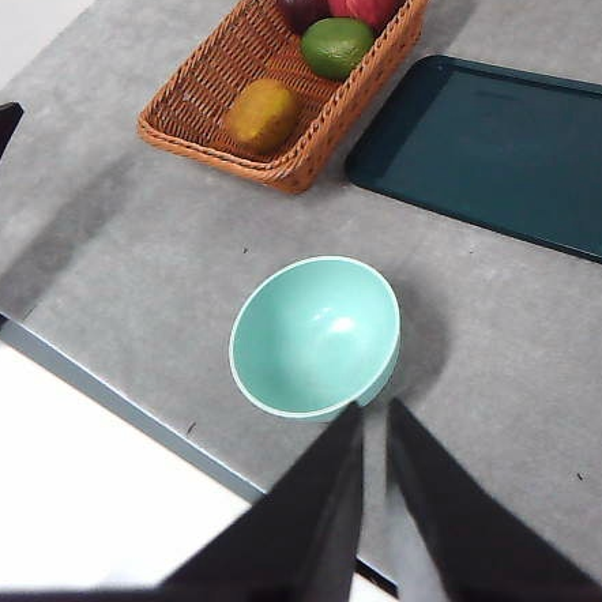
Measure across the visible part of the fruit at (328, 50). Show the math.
Actual span ≈ 5.9 cm
Edges: (313, 70), (355, 19)
Span in pixels = sqrt((355 - 313)^2 + (70 - 19)^2) = 66 px
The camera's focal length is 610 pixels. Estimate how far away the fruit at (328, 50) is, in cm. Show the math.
Depth = focal length * actual span / span in pixels = 610 * 5.9 / 66 = 54.5 cm
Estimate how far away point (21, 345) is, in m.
0.546
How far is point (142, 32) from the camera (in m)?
0.763
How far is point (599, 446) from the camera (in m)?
0.377
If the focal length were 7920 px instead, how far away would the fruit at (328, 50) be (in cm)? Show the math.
Depth = focal length * actual span / span in pixels = 7920 * 5.9 / 66 = 708.0 cm
